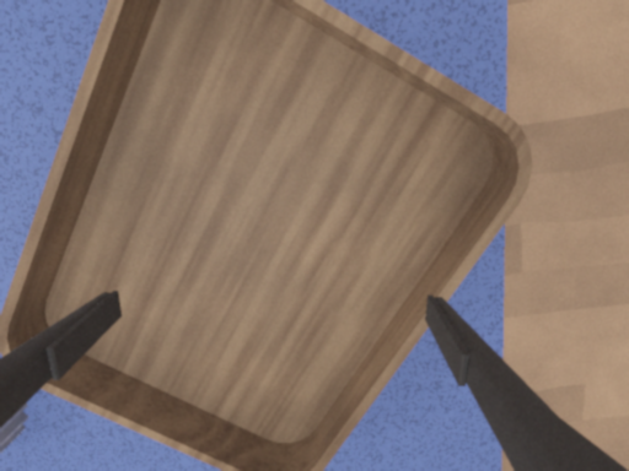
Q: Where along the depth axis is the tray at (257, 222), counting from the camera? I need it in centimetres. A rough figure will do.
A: 19 cm.
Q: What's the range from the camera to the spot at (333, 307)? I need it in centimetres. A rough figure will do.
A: 21 cm.
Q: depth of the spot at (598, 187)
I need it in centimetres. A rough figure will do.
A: 19 cm.
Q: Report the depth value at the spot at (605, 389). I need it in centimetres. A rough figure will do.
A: 22 cm.
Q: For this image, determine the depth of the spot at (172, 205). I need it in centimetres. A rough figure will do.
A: 19 cm.
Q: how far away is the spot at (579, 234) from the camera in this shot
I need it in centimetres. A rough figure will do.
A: 19 cm.
